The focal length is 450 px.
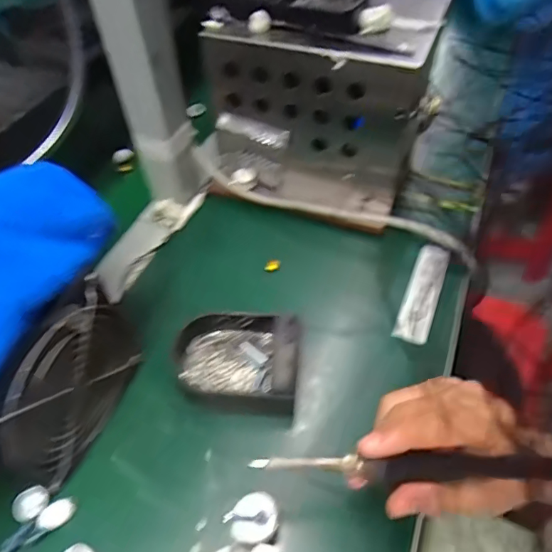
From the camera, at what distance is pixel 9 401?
0.250m

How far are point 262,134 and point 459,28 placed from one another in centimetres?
21.0

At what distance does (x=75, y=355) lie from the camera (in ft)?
0.969

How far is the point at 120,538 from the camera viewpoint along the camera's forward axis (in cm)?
29.6

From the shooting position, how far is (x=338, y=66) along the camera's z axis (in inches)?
15.12

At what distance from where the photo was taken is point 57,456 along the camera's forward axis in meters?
0.303

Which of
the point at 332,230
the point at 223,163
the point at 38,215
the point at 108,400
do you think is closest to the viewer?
the point at 38,215

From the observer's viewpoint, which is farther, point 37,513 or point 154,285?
point 154,285

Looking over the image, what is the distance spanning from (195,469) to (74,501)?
82 mm

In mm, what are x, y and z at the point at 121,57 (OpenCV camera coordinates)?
(-130, -184, 383)

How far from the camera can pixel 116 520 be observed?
0.302 meters

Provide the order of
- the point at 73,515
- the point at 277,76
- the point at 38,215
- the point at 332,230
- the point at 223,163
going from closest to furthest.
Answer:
the point at 38,215 < the point at 73,515 < the point at 277,76 < the point at 332,230 < the point at 223,163

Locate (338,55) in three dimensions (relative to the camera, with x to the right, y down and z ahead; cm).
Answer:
(5.2, -18.2, 37.5)

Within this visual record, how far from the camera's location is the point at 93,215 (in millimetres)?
300

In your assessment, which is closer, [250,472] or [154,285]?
[250,472]

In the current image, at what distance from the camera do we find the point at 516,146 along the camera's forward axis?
1.855 ft

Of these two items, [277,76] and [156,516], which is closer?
[156,516]

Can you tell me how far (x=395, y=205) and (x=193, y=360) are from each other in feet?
0.946

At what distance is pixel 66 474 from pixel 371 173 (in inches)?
15.29

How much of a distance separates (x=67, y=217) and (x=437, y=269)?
0.316 meters

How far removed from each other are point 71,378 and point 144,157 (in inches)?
9.74

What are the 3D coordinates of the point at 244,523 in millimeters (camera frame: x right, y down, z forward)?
(-19, 152, 280)

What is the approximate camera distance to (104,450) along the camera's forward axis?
0.329m
